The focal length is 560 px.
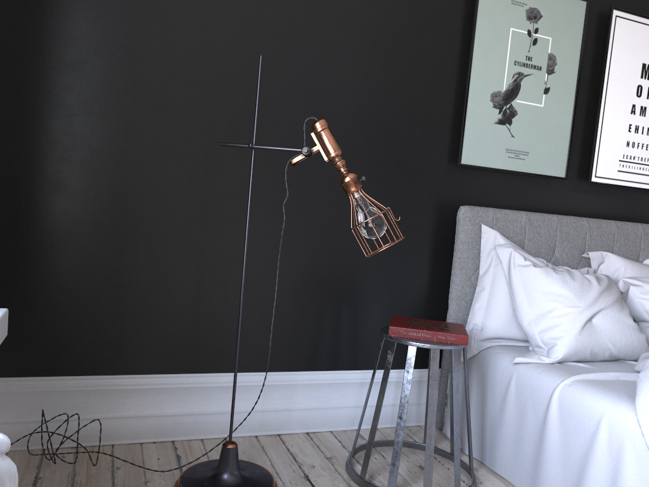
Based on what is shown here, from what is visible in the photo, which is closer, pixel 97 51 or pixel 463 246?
pixel 97 51

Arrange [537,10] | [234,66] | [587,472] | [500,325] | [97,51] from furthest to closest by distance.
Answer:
1. [537,10]
2. [500,325]
3. [234,66]
4. [97,51]
5. [587,472]

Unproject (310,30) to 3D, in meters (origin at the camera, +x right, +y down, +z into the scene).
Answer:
(-0.07, -1.13, 2.84)

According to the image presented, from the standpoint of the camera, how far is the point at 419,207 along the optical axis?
125 inches

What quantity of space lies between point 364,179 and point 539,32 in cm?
183

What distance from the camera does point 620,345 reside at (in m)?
2.72

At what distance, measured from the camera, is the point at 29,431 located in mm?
2547

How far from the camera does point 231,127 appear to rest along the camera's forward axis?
2.76 meters

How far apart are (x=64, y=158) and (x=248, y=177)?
84 cm

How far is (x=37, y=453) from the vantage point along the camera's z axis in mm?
2525

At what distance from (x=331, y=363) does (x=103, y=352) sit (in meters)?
1.17

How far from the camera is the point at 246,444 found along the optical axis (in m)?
2.82

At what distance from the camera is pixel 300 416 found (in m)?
3.01

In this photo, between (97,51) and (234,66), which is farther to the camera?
(234,66)

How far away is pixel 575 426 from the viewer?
2294 mm

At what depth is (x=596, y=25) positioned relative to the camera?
3.48 m

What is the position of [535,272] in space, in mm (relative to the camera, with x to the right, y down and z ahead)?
(1074, 90, 2865)

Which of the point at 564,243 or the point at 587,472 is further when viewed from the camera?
the point at 564,243

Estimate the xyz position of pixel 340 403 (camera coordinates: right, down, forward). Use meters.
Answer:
(0.09, 0.82, 3.11)

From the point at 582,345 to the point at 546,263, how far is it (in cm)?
58

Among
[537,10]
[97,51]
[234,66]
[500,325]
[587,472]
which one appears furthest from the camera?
[537,10]

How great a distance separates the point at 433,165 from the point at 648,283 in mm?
1341

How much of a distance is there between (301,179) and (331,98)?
0.45 metres
